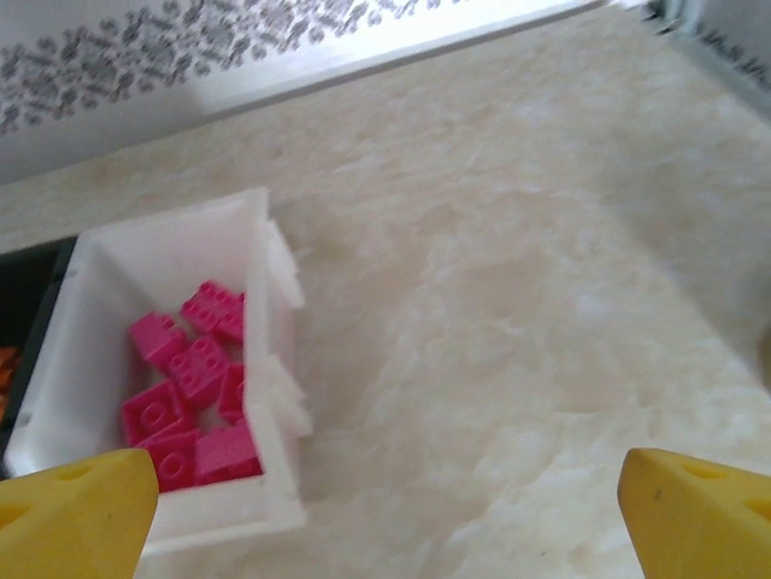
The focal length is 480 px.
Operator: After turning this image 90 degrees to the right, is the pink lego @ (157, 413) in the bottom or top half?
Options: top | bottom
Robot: top
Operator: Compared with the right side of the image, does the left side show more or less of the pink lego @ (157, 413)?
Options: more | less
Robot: more
